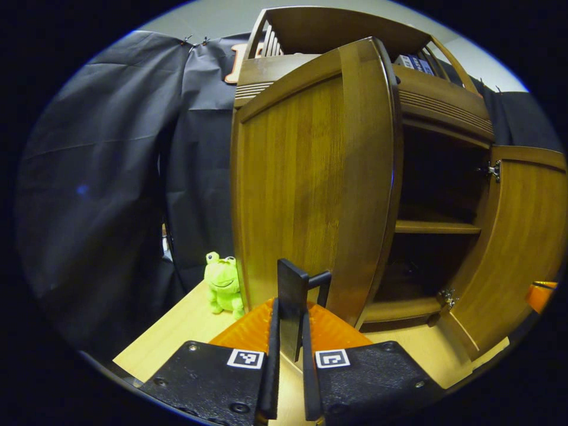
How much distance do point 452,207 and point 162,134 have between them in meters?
0.919

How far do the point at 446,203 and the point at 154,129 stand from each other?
0.937 meters

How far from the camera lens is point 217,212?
0.678m

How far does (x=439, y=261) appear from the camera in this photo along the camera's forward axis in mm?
420

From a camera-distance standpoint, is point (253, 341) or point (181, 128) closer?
point (253, 341)

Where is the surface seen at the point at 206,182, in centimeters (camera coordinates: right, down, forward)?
(-28.4, -12.6, 64.1)

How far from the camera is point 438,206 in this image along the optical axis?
46.1 cm

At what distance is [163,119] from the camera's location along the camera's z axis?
46.1 centimetres

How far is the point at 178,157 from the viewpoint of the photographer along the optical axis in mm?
568

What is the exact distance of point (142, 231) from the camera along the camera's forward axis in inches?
19.24

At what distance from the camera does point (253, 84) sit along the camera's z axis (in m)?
0.247

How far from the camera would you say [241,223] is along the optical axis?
0.308 metres

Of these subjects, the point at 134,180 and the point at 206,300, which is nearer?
the point at 134,180

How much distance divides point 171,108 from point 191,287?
2.711ft

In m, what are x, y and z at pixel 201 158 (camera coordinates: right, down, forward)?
(-0.300, -0.222, 0.614)

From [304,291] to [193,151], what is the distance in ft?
2.205

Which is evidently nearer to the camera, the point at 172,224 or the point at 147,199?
the point at 147,199
